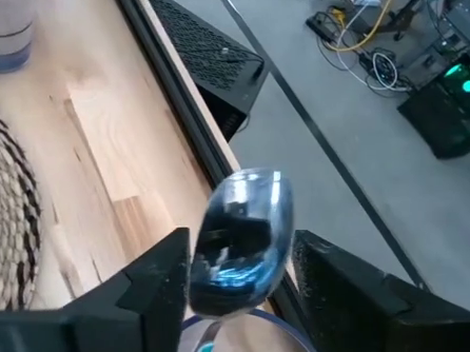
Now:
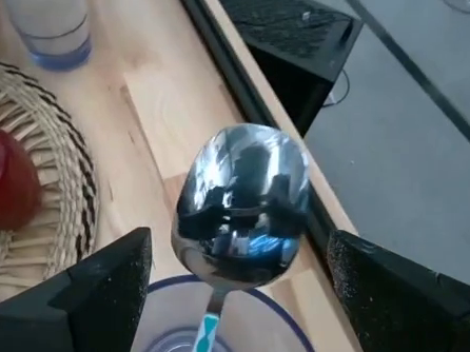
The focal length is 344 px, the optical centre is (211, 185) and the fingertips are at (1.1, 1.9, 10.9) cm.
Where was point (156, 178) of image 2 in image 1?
[105, 201]
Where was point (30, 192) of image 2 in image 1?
out of view
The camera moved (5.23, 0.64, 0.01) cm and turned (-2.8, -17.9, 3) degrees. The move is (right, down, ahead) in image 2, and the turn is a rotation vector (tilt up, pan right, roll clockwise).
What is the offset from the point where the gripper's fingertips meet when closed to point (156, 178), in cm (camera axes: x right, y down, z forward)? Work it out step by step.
Match in image 1: (105, 201)
Lens distortion: small
Corrected for the turn = (105, 201) rotated by (2.8, 17.9, -3) degrees = (216, 186)
Shift in x = 216 - 156 = 60 px
Pixels from centre = 216 - 211 = 5 px
Depth = (focal length * move right - pixels from centre * move ahead) / shift = (344 * 5.23 - 5 * 0.01) / 60 = (1799.12 - 0.05) / 60 = 1799.07 / 60 = 30.0 cm
Right of the camera = (x - centre x) * depth / focal length = (156 - 211) * 30.0 / 344 = -4.8 cm
Down from the camera = (y - centre y) * depth / focal length = (178 - 185) * 30.0 / 344 = -0.6 cm
Offset = (right, down, depth) - fingertips = (-4.8, -0.6, 30.0) - (1.1, 1.9, 10.9) = (-5.9, -2.5, 19.1) cm
If I closed now, would that point be between the fingertips? no
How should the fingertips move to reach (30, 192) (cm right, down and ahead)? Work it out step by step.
Match in image 1: out of view, so can't triangulate
Depth by eye ~ 23.8 cm
Right of the camera ~ -12.7 cm
Down from the camera ~ 0.5 cm
Offset = (right, down, depth) - fingertips = (-12.7, 0.5, 23.8) - (1.1, 1.9, 10.9) = (-13.8, -1.4, 12.9) cm
If I closed now, would that point be between the fingertips? no
